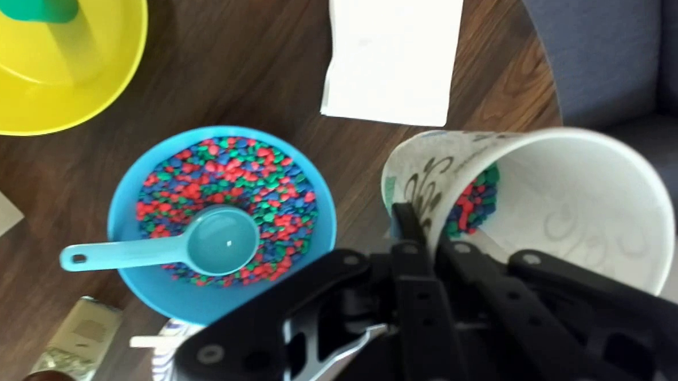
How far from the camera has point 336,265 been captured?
0.384ft

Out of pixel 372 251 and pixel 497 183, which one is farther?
pixel 372 251

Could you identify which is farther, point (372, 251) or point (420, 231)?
point (372, 251)

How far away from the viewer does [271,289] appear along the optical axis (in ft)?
0.350

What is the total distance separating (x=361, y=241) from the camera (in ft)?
1.451

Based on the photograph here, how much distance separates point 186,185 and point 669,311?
31.8cm

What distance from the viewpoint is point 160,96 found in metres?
0.358

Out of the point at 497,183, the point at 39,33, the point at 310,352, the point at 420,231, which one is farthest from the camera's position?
the point at 39,33

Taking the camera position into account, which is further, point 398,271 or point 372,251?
point 372,251

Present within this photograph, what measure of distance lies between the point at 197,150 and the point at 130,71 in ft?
0.246

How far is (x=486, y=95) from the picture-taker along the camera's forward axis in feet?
1.348

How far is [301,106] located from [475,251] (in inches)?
11.13

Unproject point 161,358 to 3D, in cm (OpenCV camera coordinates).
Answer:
(-18.7, 17.7, 44.3)

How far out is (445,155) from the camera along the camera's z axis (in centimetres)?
16.2

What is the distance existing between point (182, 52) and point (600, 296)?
34.4cm

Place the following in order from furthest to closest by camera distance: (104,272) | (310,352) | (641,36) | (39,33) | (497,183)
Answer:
(641,36)
(104,272)
(39,33)
(497,183)
(310,352)

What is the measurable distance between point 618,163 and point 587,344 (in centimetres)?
7.0

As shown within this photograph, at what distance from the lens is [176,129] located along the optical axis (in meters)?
0.370

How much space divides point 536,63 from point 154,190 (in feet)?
1.211

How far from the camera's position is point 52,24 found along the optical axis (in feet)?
1.062

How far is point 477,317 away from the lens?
0.104 m

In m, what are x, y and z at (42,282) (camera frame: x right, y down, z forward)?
(-0.282, 0.087, 0.397)

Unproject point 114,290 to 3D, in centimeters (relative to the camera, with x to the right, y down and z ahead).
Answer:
(-22.1, 9.9, 41.3)
